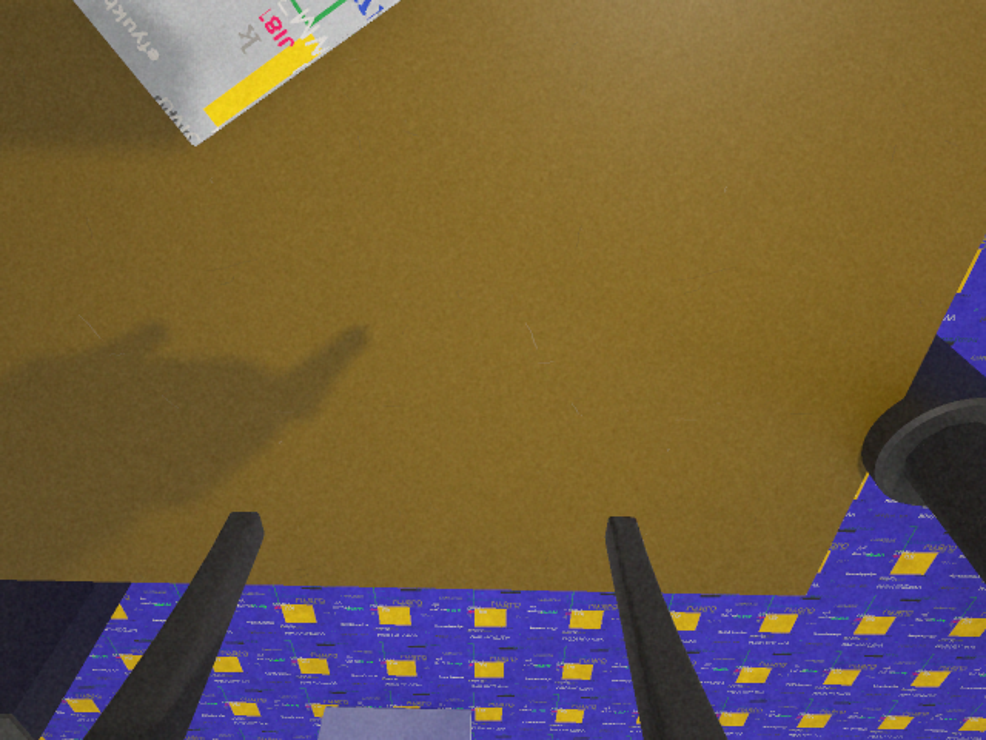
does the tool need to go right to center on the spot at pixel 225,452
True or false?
False

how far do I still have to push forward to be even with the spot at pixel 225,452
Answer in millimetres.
223 millimetres forward.

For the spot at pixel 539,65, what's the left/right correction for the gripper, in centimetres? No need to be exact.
3 centimetres right, more or less.

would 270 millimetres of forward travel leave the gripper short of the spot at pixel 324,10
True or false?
False

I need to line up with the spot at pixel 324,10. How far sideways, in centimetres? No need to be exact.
Around 6 centimetres left.

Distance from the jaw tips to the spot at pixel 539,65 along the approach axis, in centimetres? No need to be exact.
That'd be 22 centimetres.

